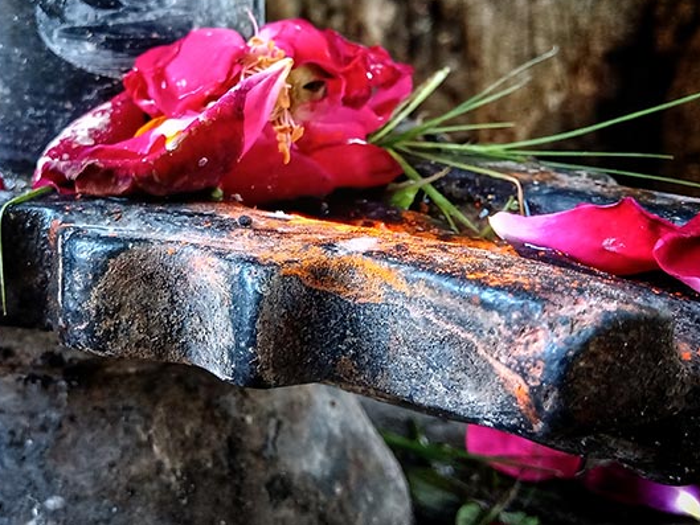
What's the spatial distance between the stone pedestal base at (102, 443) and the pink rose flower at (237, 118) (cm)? About 7 cm.
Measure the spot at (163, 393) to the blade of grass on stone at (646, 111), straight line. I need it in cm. About 10 cm.
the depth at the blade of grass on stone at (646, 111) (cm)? About 20 cm.
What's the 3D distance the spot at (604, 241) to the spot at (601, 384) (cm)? About 4 cm.
